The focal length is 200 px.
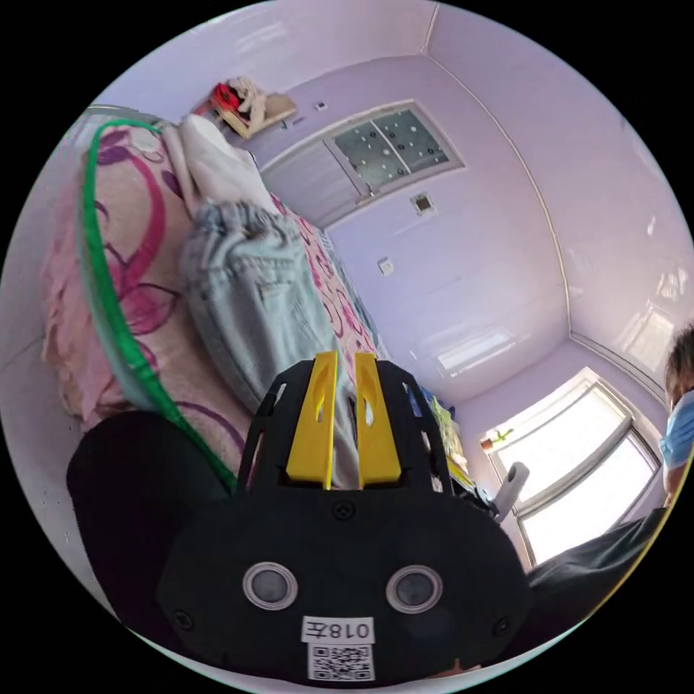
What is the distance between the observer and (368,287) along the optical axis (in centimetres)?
195.6

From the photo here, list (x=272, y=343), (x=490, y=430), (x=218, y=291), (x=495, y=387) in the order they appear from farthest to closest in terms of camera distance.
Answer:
(x=495, y=387), (x=490, y=430), (x=272, y=343), (x=218, y=291)

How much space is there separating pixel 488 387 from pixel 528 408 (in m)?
0.63

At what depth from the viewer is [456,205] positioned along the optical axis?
154.7cm

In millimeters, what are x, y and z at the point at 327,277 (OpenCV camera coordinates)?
(-107, -378, 993)

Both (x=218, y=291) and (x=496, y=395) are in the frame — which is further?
(x=496, y=395)

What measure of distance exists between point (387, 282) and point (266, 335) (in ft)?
6.28

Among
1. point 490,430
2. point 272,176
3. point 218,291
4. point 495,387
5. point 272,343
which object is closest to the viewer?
point 218,291

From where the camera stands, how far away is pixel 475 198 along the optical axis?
1.48m

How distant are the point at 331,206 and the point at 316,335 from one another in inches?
74.10

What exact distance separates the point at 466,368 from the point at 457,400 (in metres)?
0.48

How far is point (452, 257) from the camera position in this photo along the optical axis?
176.5 centimetres

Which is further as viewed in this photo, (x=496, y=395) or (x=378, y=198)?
(x=496, y=395)

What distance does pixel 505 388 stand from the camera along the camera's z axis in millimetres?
2148

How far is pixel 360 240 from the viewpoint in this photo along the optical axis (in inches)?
70.34

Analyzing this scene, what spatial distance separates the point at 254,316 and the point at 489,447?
2.49 metres

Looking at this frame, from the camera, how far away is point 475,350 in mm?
2118

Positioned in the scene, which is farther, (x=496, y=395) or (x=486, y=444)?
(x=496, y=395)

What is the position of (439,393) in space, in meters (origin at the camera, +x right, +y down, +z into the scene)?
(1.131, 0.517, 2.370)

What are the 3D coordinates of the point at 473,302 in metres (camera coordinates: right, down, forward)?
(1.346, -0.534, 1.912)

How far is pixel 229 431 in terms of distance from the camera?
194mm

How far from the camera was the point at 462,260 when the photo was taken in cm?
176.1

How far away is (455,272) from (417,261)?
1.396 ft
